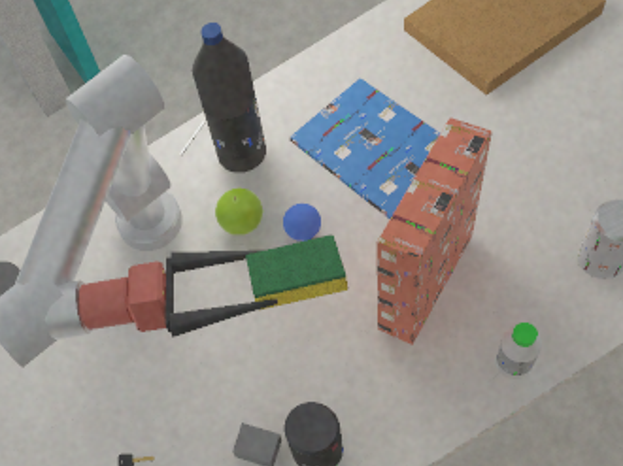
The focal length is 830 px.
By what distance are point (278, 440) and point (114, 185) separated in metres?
0.457

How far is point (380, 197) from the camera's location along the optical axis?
1.411 metres

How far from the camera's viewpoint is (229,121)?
1342 mm

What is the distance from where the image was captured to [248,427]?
1.211 m

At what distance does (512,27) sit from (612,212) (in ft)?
1.440

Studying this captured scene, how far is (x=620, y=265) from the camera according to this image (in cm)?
128.8

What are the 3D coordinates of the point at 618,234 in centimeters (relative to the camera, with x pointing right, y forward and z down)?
(40.1, 122.4, 0.5)

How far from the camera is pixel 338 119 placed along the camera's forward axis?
1495mm

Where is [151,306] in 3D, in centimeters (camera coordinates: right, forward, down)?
(-18.1, 93.3, 8.4)

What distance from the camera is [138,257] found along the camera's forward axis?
4.600 ft

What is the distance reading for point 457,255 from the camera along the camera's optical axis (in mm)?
1323

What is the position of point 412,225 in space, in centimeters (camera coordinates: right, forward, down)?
(12.0, 107.5, -0.8)

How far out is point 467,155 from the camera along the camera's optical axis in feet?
3.670

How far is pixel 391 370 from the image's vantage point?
1275 millimetres
